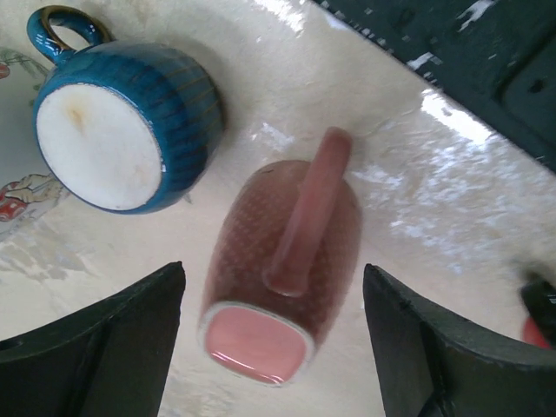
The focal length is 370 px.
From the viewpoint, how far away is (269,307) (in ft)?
0.472

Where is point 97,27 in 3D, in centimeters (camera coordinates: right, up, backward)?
(-9.5, 9.6, -20.2)

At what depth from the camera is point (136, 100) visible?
6.25 inches

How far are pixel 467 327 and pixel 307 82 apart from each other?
15.0 centimetres

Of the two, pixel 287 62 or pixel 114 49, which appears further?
pixel 287 62

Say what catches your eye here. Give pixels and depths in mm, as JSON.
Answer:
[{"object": "brown-pink mug", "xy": [286, 234], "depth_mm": 153}]

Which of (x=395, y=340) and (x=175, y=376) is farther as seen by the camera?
(x=175, y=376)

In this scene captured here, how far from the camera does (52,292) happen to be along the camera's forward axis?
1.139 feet

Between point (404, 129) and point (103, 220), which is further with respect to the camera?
point (103, 220)

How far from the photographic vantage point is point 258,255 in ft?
0.511

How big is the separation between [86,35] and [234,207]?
0.393 feet

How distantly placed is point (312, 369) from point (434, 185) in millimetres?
195

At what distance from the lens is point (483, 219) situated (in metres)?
0.212

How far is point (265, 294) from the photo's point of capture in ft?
0.479

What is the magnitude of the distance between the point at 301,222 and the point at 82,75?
0.111 metres

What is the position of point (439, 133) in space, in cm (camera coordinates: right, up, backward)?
(8.6, 4.0, -19.4)

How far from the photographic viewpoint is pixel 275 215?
17.0 cm

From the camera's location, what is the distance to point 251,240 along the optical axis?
0.535 ft
